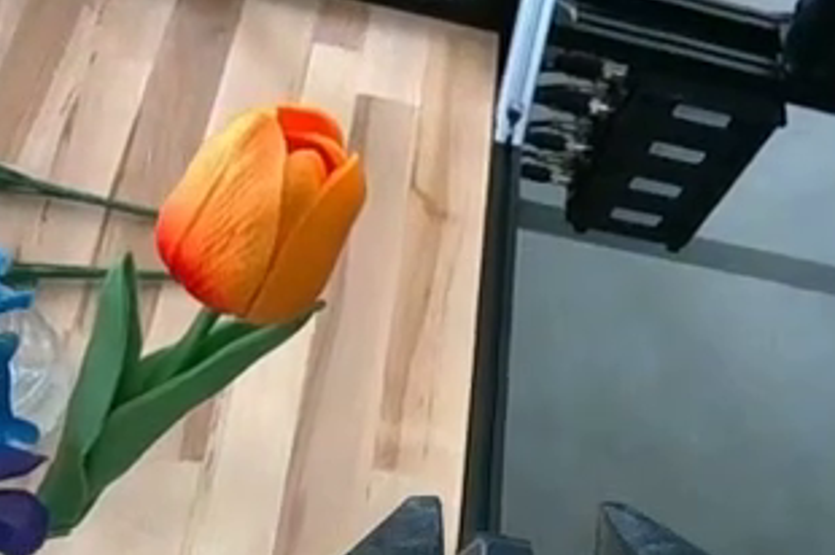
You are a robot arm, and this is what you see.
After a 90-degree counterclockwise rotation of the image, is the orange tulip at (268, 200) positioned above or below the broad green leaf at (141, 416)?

above

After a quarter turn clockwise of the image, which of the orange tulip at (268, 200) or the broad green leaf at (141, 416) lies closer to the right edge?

the orange tulip

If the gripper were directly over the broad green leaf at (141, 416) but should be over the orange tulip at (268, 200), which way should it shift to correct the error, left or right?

right

